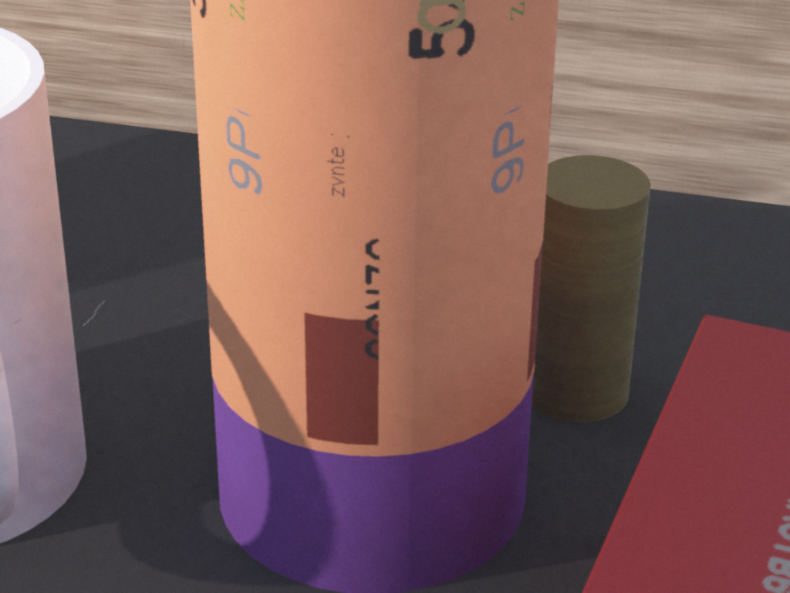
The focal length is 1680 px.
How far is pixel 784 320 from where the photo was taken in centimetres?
48.7

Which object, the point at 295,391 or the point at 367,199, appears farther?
the point at 295,391

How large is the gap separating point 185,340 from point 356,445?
12.3 cm

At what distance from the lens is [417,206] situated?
1.094 ft

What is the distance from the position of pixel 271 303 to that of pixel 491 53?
0.072m

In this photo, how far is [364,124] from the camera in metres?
0.323

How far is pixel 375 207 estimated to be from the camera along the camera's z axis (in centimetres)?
33.2

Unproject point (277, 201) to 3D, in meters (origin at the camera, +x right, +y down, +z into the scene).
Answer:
(-0.024, -0.019, 0.337)

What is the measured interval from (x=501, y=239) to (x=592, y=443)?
10.4 centimetres

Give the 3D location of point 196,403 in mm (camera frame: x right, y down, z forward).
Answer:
(-53, 29, 449)

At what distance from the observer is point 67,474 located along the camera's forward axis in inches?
16.22

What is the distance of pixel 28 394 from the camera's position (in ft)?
1.273

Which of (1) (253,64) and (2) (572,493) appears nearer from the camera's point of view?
(1) (253,64)

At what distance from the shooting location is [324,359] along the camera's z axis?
1.160 ft

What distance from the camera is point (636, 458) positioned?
431 millimetres

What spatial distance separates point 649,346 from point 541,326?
0.053 m

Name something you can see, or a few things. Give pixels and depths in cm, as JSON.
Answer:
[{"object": "cylinder", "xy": [589, 286], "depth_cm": 42.1}]

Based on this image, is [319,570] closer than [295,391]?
No
